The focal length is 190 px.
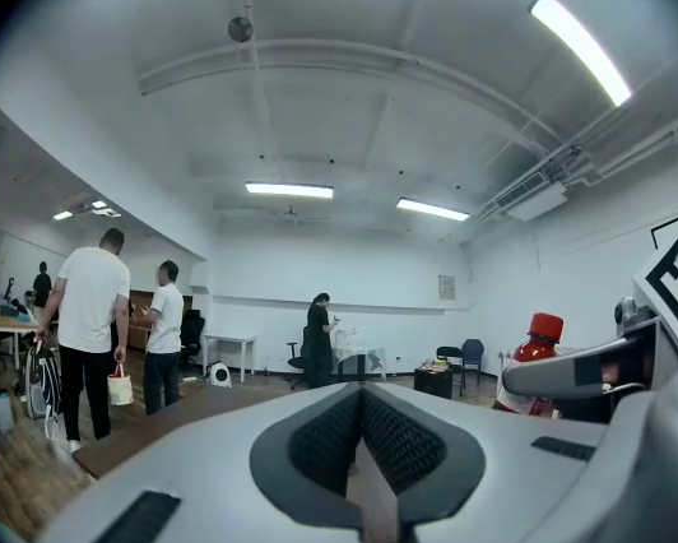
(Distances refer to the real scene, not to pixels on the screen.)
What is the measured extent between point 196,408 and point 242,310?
3457 mm

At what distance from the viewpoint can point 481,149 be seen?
7.287ft

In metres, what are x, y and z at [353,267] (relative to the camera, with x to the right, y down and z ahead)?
(0.316, -0.099, 4.171)

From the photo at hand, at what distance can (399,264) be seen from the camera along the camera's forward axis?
13.981ft

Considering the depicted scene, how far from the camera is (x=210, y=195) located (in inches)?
143.94

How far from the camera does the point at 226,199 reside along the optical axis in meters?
3.842

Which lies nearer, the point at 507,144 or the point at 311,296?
the point at 507,144

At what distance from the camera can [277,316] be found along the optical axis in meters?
3.858

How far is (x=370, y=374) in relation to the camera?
3.629m

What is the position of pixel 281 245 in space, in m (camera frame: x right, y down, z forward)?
(-1.269, -0.576, 4.164)

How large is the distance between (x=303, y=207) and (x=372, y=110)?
237.4 centimetres

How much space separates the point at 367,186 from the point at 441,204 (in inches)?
64.08

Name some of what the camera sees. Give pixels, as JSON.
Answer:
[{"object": "bottle", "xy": [535, 348]}]

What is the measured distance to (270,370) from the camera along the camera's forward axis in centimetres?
359.0

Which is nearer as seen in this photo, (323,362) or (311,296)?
(323,362)

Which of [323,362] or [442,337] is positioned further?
[442,337]

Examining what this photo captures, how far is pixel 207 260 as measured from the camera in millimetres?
3793

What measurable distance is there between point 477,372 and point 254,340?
16.491ft
